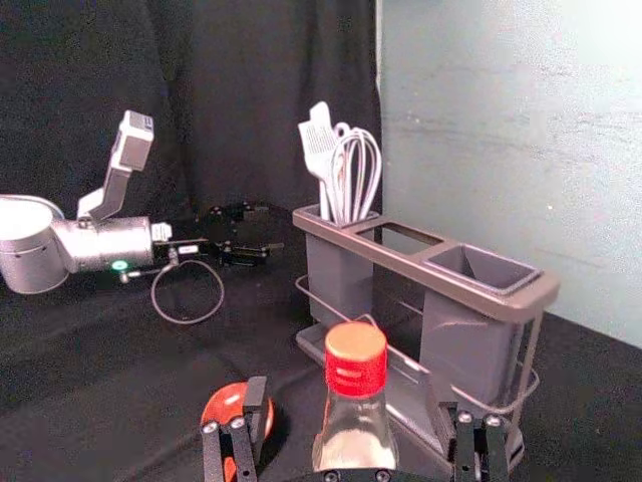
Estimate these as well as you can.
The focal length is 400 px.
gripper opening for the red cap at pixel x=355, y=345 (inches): 1.1
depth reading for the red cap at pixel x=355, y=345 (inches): 7.2
